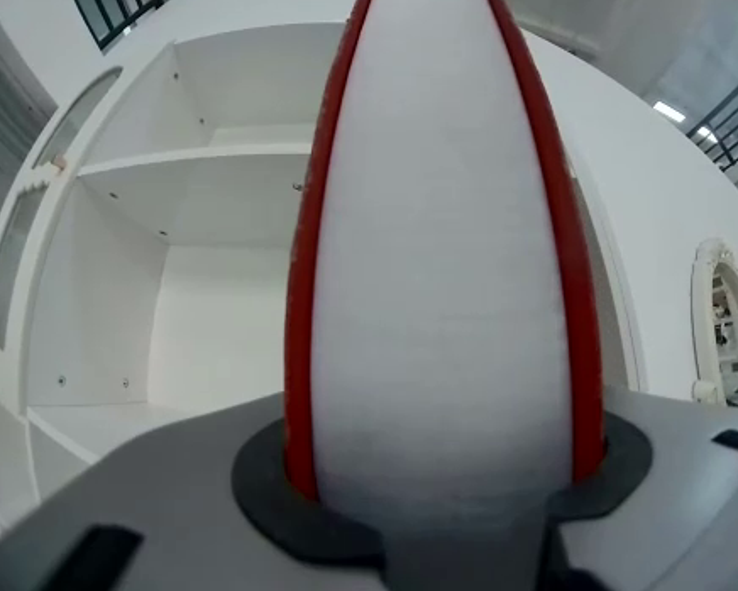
> Estimate depth: point (258, 75).
about 40.3 cm
> What's the spatial distance between point (625, 154) and point (258, 75)?
about 113.0 cm
> Between point (231, 370) and point (283, 132), how much farther out is the latter?
about 8.5 cm
> point (657, 386) vs point (625, 154), which is further away
point (625, 154)
> Depth check: is point (655, 314) in front of point (564, 27) from the camera's point of view? Reply YES or NO.
YES
